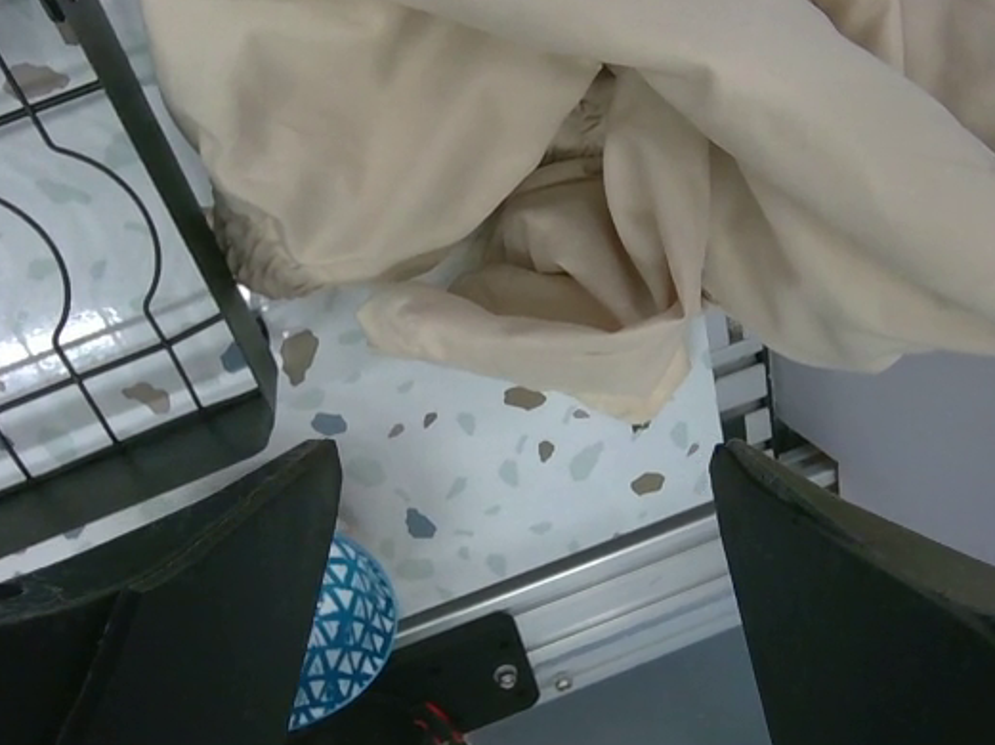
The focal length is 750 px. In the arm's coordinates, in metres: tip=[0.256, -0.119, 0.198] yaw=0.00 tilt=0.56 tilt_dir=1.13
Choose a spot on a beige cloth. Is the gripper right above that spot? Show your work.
Beige cloth: at (864, 153)
Where the gripper would land: (442, 297)
Error right in the image ≈ 0.094 m
Error up in the image ≈ 0.050 m
Image right, in the arm's axes = (cos(yaw), sin(yaw)) = (cos(0.00), sin(0.00)) = (1.000, 0.000)
Image up, in the arm's axes = (-sin(yaw), cos(yaw)) = (0.000, 1.000)
Move = error right × image right + error up × image up = 0.094 × (1.000, 0.000) + 0.050 × (0.000, 1.000) = (0.094, 0.050) m
Target = tip + move = (0.256, -0.119) + (0.094, 0.050) = (0.350, -0.069) m
Distance to move = √(0.094² + 0.050²) = 0.106 m
Lined up (within 0.02 m)? 0.106 ≥ 0.02, so no
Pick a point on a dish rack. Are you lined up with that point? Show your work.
Dish rack: at (90, 369)
Where the gripper would land: (442, 297)
Error right in the image ≈ -0.134 m
Error up in the image ≈ -0.047 m
Image right, in the arm's axes = (cos(yaw), sin(yaw)) = (cos(0.00), sin(0.00)) = (1.000, 0.000)
Image up, in the arm's axes = (-sin(yaw), cos(yaw)) = (0.000, 1.000)
Move = error right × image right + error up × image up = -0.134 × (1.000, 0.000) + (-0.047) × (0.000, 1.000) = (-0.134, -0.047) m
Target = tip + move = (0.256, -0.119) + (-0.134, -0.047) = (0.122, -0.166) m
Distance to move = √((-0.134)² + (-0.047)²) = 0.142 m
Lined up (within 0.02 m)? 0.142 ≥ 0.02, so no
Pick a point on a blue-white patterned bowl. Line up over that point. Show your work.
Blue-white patterned bowl: at (354, 631)
Where the gripper would land: (442, 297)
Error right in the image ≈ -0.041 m
Error up in the image ≈ -0.180 m
Image right, in the arm's axes = (cos(yaw), sin(yaw)) = (cos(0.00), sin(0.00)) = (1.000, 0.000)
Image up, in the arm's axes = (-sin(yaw), cos(yaw)) = (0.000, 1.000)
Move = error right × image right + error up × image up = -0.041 × (1.000, 0.000) + (-0.180) × (0.000, 1.000) = (-0.041, -0.180) m
Target = tip + move = (0.256, -0.119) + (-0.041, -0.180) = (0.215, -0.299) m
Distance to move = √((-0.041)² + (-0.180)²) = 0.185 m
Lined up already (within 0.02 m)? 0.185 ≥ 0.02, so no
